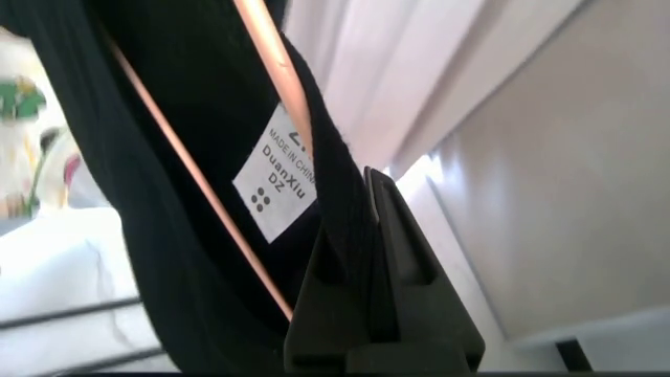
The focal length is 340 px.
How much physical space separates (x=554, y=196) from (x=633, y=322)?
1.229 ft

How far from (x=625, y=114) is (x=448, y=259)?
71.6 cm

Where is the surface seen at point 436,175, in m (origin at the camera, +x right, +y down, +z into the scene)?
(0.443, -0.057, 1.452)

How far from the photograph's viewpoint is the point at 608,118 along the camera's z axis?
2.904ft

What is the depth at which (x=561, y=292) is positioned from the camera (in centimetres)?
103.2

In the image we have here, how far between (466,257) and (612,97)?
2.351 ft

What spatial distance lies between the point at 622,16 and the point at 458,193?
2.368 feet

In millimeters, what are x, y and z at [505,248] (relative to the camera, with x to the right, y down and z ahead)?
(609, 210, 1193)

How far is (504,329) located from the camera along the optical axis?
123.3 cm

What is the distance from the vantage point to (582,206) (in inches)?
37.82

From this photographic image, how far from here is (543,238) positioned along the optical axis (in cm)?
106.6

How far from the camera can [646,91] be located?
2.666 feet

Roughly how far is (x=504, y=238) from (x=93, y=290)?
1299 millimetres

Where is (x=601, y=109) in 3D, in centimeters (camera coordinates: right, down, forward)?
(71.9, -21.2, 89.7)

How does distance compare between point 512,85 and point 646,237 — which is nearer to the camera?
point 646,237

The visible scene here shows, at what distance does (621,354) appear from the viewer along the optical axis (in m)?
0.954

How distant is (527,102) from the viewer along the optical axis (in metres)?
1.073

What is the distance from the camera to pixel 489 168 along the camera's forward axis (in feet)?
3.999

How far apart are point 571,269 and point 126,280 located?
4.286 ft
